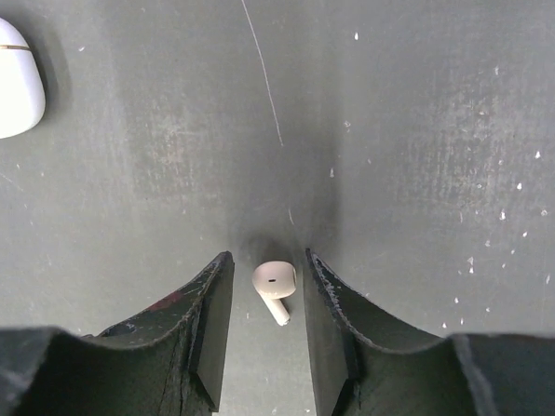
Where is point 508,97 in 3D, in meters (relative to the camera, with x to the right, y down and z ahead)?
(0.077, -0.037, 0.120)

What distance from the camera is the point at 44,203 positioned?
16.8 cm

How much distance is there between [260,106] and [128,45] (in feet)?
0.18

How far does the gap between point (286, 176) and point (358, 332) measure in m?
0.08

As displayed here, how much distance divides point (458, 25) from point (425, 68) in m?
0.02

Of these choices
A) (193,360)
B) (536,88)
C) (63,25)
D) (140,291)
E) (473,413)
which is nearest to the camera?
(473,413)

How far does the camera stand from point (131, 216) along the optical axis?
0.530 ft

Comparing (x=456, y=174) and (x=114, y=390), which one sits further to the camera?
(x=456, y=174)

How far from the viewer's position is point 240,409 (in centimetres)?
18.7

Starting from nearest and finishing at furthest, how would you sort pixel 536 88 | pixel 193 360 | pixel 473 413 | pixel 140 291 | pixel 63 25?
pixel 473 413 < pixel 193 360 < pixel 536 88 < pixel 63 25 < pixel 140 291

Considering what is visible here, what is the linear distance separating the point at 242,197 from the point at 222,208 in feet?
0.03

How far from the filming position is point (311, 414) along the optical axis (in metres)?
0.18

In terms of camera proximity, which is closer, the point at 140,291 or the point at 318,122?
the point at 318,122

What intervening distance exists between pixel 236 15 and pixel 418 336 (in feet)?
0.38

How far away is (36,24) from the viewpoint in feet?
0.47

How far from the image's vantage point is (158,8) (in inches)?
5.18

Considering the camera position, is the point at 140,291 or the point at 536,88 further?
the point at 140,291

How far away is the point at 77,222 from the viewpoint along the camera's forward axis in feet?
0.55

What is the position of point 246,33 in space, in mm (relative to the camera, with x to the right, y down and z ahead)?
(-11, -62, 129)

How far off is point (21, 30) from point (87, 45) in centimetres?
2.9

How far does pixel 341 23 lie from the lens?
12.2cm

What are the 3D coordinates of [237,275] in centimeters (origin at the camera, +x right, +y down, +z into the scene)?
(-1.7, 3.0, 16.1)

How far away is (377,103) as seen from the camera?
0.421 feet
